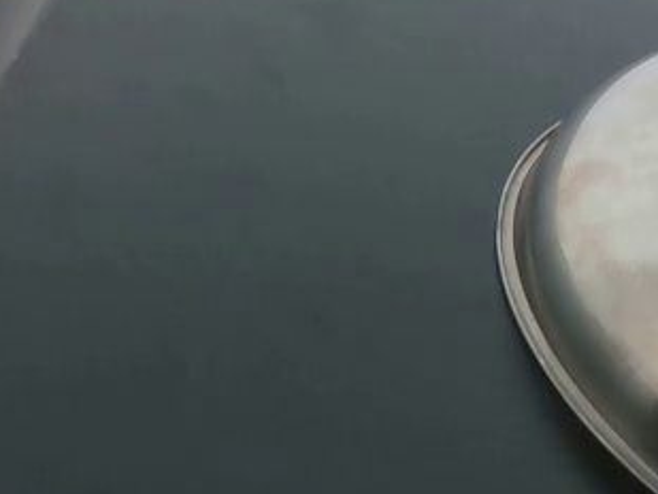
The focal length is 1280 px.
Estimate depth: the surface at (x=503, y=458). Report lengths in inches. Roughly is fine. Answer: 10 inches
What is the distance between the camera and the surface at (x=311, y=243) (inches)? Roughly is fine. Answer: 12 inches
How long would a straight line from the surface at (x=47, y=58) to the surface at (x=286, y=28) be (inches)? Roughly is fine. Answer: 3 inches
Camera-to-surface at (x=286, y=28) range (inches)? Roughly is fine. Answer: 15 inches
How far from the surface at (x=47, y=135) is the surface at (x=356, y=171) (inches)? Roughly is fine. Answer: 3 inches
